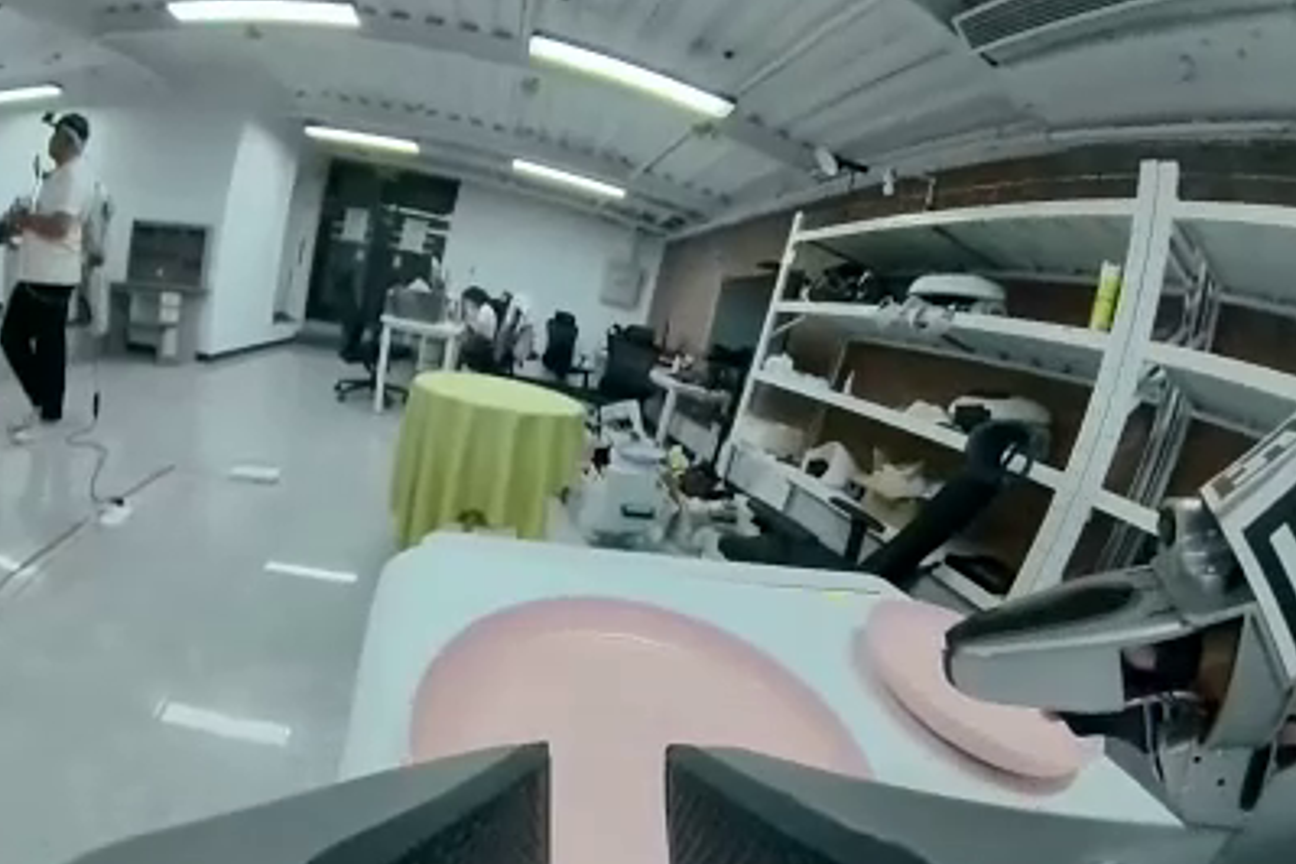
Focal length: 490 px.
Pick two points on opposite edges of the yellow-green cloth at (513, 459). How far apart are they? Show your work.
Physical span ≈ 62.6 cm
Edge pixels: (394, 459), (583, 459)
Span in pixels = 583 - 394 = 189 px
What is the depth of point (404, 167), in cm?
472.9
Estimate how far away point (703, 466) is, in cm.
284.1
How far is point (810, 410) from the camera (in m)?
3.262
